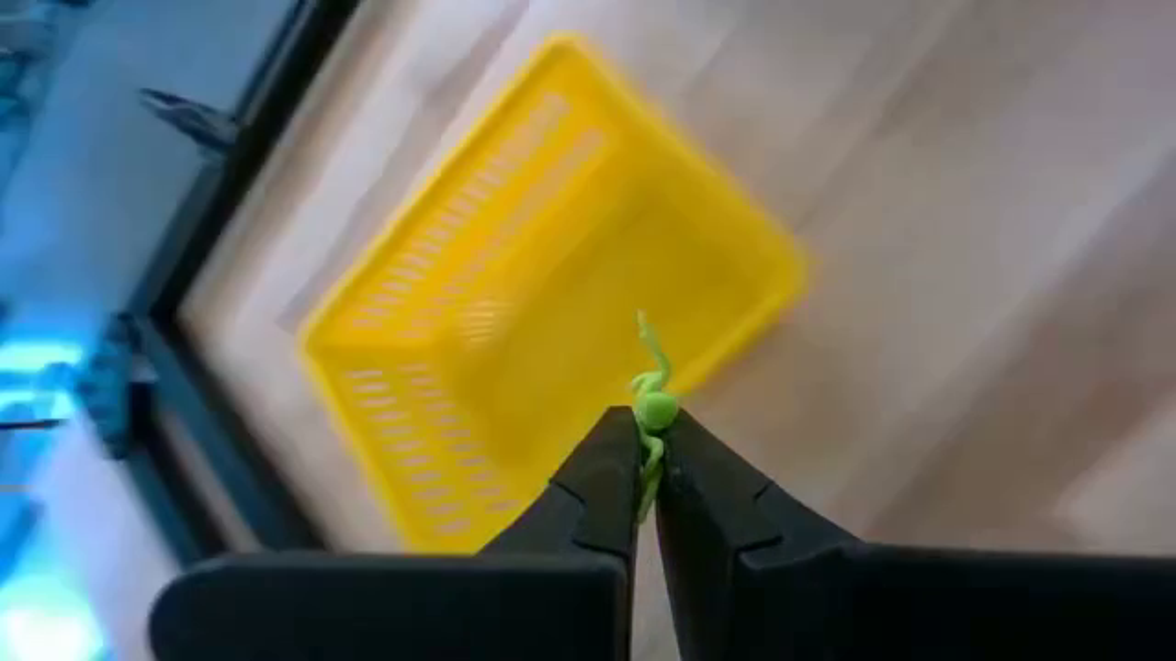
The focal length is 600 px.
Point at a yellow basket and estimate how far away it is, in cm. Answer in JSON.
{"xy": [550, 368], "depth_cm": 24.1}
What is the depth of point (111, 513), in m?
0.365
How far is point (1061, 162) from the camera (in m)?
0.175
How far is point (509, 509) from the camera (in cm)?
23.2
